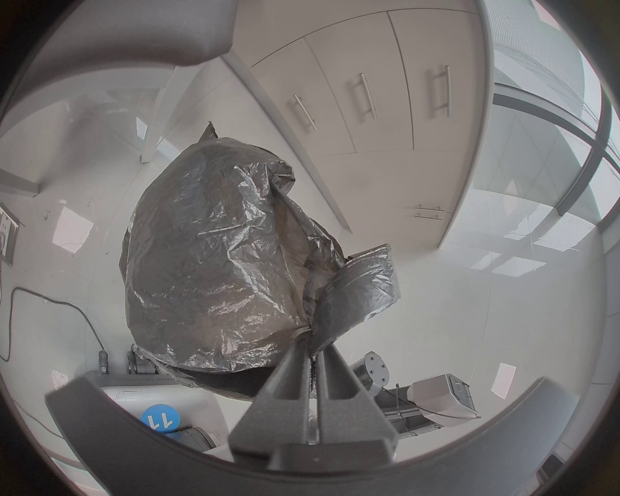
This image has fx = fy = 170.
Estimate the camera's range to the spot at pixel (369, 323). About 101.6 cm.
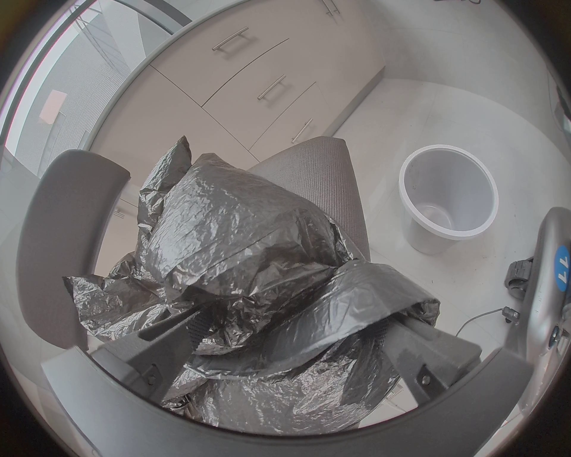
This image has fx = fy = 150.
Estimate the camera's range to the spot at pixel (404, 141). About 54.0 cm.
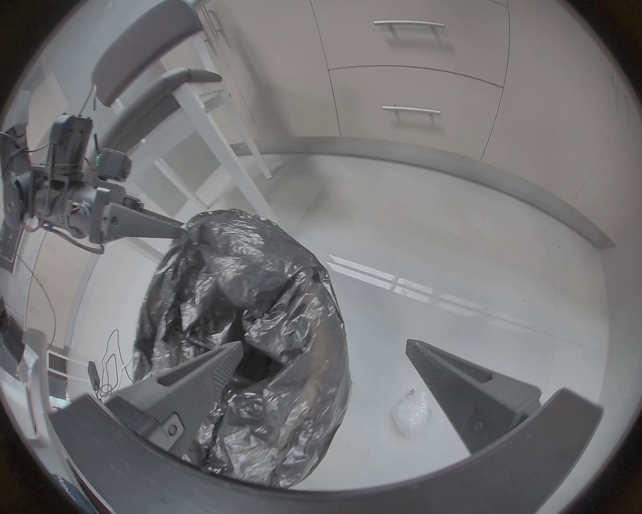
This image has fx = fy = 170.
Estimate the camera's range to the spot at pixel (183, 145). About 66.4 cm.
